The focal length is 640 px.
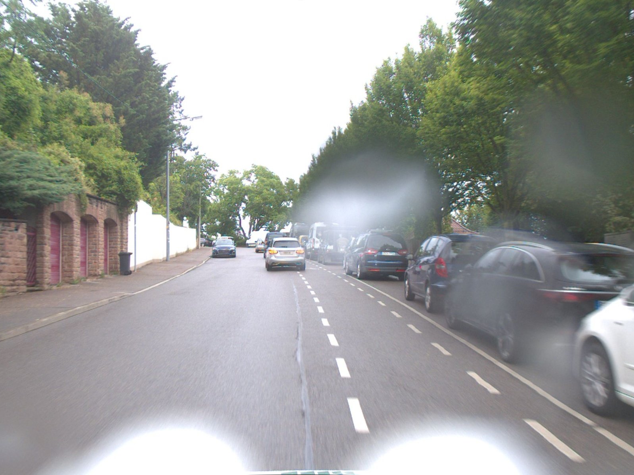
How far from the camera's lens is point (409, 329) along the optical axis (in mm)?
10703

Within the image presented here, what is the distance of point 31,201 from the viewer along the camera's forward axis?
715 inches

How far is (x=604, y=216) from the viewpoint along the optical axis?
19.3 metres

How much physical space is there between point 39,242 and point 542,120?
13733mm

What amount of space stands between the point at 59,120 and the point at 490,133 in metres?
17.8

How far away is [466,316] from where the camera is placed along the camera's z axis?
10.6m

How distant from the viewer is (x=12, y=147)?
17671 millimetres

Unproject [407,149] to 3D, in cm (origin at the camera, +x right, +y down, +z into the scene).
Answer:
(317, -297, 2261)

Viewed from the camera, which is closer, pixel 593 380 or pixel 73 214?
pixel 593 380

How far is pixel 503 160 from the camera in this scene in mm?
15673

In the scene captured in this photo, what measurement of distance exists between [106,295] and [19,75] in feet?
30.0

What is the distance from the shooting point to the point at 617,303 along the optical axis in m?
5.88

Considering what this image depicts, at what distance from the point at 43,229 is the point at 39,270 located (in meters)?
1.12

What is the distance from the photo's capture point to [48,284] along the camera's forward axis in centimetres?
1829

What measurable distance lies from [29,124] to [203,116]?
20.3 metres

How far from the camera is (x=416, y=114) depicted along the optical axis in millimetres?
22845

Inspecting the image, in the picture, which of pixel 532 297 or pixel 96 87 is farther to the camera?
pixel 96 87

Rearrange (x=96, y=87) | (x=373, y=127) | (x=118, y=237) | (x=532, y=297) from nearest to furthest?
(x=532, y=297)
(x=373, y=127)
(x=118, y=237)
(x=96, y=87)

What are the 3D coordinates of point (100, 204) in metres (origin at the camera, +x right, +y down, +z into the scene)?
(-8.43, -1.22, 24.70)

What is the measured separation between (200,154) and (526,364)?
72478 millimetres

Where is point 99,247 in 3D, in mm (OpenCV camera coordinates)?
(-8397, 350, 24424)

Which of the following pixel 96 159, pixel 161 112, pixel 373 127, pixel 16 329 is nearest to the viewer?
pixel 16 329

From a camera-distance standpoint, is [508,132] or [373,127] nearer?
[508,132]
